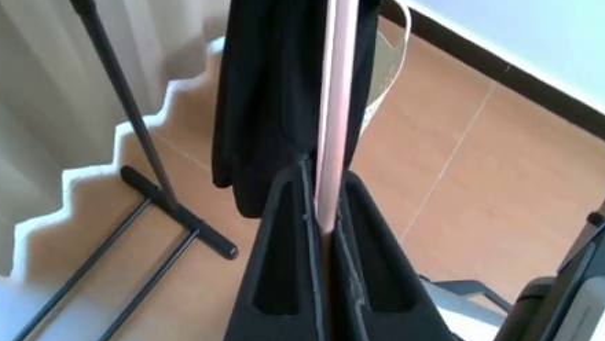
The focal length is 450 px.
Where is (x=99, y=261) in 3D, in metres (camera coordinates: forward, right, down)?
(1.172, -0.548, 0.246)

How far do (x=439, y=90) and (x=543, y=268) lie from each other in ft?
2.117

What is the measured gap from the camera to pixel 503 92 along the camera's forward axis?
1.551 metres

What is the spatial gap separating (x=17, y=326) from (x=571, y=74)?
5.675ft

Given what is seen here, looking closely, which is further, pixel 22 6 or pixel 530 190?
pixel 530 190

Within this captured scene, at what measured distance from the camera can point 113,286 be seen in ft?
3.766

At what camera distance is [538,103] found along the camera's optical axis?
1543mm

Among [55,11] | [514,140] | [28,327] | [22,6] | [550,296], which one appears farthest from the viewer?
[514,140]

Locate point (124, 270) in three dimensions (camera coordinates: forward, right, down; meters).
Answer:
(1.169, -0.479, 0.267)

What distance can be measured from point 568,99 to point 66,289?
1591 mm

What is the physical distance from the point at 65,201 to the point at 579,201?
1514 mm

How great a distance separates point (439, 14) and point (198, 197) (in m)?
0.980

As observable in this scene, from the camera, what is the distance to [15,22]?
0.748 m

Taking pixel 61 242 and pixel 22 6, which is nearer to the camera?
pixel 22 6

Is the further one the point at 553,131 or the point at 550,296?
the point at 553,131

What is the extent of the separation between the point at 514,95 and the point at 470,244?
1.886 ft

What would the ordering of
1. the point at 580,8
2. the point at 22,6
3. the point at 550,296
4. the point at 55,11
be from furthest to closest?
the point at 580,8 → the point at 55,11 → the point at 22,6 → the point at 550,296

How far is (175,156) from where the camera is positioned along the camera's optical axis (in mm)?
1335

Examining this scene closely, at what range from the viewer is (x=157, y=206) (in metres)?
1.256

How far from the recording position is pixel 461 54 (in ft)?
5.174

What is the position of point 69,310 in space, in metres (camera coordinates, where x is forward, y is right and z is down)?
(1.110, -0.604, 0.361)

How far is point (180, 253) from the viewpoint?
3.929 ft

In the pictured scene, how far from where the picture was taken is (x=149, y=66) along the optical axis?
1182 mm
